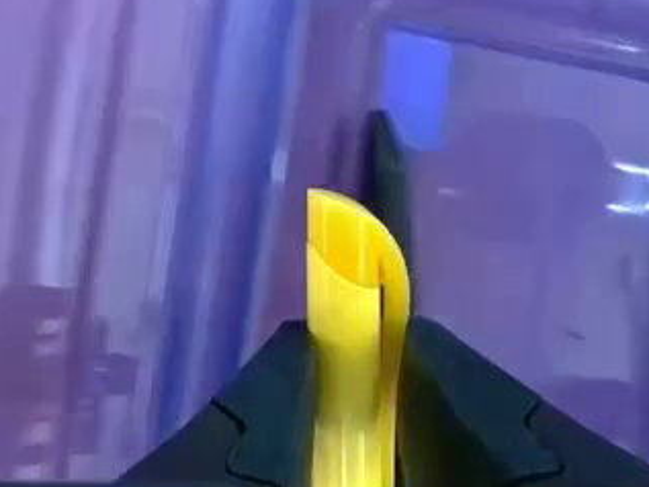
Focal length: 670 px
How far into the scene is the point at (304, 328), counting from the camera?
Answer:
around 3.9 in
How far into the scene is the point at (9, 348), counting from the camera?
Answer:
around 4.7 in
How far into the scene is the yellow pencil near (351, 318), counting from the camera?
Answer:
around 3.7 in
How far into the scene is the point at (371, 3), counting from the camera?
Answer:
around 5.2 in
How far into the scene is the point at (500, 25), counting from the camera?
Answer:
around 5.5 in
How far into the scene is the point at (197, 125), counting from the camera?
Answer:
around 4.9 in
